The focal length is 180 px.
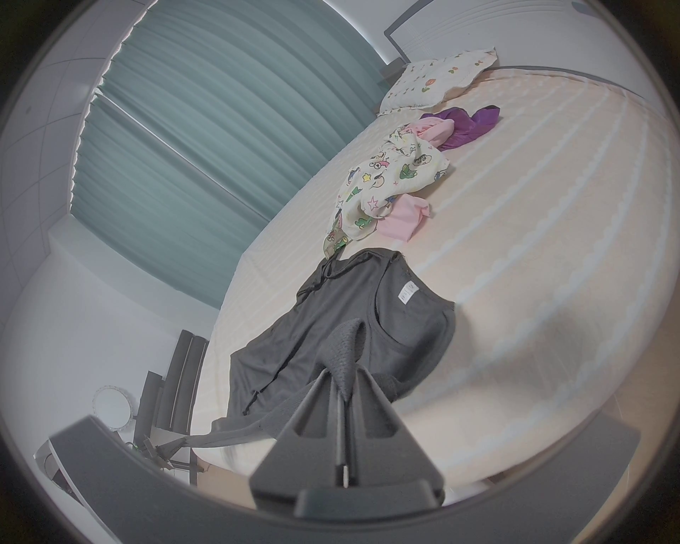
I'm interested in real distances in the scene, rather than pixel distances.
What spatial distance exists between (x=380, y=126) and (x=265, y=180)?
3.513ft

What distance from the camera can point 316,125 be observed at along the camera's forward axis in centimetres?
121.6

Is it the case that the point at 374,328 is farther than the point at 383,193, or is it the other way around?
the point at 383,193

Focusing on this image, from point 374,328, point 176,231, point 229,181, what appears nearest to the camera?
point 374,328

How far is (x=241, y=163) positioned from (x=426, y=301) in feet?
5.61

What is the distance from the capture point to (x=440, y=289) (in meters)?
0.23

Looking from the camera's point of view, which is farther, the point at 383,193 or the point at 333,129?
the point at 333,129

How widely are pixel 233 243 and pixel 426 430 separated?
2089 millimetres

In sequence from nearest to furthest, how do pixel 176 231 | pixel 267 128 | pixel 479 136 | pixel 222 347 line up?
1. pixel 479 136
2. pixel 222 347
3. pixel 267 128
4. pixel 176 231

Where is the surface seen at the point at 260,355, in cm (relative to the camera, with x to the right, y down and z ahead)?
(-20.9, 21.7, 43.3)

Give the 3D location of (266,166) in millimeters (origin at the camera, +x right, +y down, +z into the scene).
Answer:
(-617, -889, 1359)

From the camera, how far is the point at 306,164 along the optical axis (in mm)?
1410

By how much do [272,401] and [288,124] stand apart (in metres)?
1.68

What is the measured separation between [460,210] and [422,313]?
0.609 feet

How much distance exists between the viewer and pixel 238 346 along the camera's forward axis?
571mm

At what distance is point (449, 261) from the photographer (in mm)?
237

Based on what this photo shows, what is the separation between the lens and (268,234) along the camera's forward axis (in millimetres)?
1143

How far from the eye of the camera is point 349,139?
133.0 centimetres

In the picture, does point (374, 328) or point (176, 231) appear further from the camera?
point (176, 231)

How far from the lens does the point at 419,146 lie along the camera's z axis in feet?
1.12

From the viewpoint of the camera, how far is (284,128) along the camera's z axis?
3.887 ft

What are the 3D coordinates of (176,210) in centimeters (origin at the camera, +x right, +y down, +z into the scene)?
(-160.4, -60.7, 137.9)

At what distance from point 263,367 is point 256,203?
1.56m
